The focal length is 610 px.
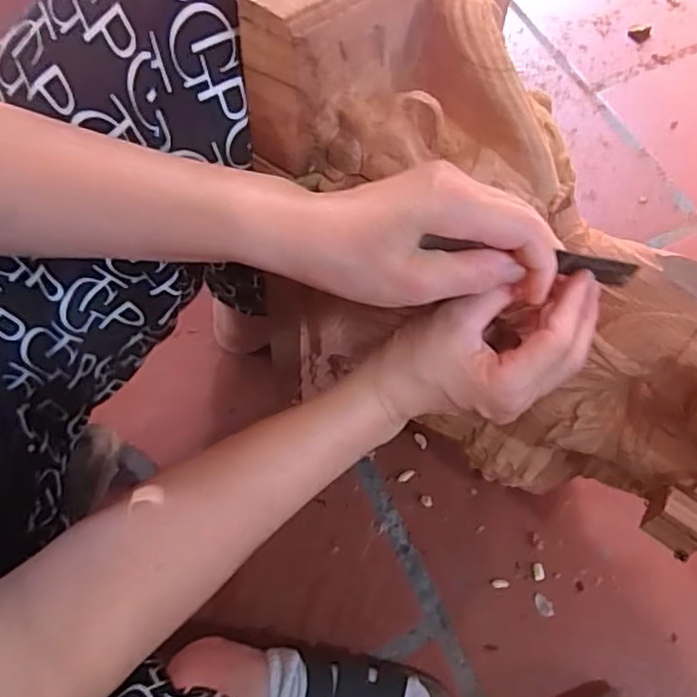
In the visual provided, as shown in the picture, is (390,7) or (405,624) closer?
(390,7)

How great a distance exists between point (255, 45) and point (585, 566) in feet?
1.716

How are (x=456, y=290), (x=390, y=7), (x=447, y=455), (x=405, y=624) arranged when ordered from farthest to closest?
(x=447, y=455) → (x=405, y=624) → (x=390, y=7) → (x=456, y=290)

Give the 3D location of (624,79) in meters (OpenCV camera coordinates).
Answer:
(0.409, -0.397, 0.838)

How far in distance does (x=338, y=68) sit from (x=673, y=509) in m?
0.347

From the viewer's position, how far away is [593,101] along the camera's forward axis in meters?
0.828

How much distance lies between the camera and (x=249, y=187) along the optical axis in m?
0.291

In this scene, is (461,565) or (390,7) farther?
(461,565)

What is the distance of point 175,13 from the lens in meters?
0.308

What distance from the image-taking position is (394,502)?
2.044ft

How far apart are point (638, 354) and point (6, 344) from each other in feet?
1.269

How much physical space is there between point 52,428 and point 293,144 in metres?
0.265

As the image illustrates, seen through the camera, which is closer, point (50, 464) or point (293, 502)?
point (293, 502)

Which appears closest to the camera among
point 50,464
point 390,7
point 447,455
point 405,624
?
point 390,7

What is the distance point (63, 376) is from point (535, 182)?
1.070 ft

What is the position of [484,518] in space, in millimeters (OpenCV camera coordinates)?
(140, 170, 598)

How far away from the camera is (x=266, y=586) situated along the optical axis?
1.973 feet

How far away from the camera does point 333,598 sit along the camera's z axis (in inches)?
23.26

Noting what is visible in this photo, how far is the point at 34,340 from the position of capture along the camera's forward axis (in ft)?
1.371

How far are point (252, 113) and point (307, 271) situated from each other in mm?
113

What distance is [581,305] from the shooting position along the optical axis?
1.024 feet

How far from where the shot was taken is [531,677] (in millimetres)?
534

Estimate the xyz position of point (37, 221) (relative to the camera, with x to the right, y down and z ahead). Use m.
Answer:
(-0.133, -0.056, 0.299)
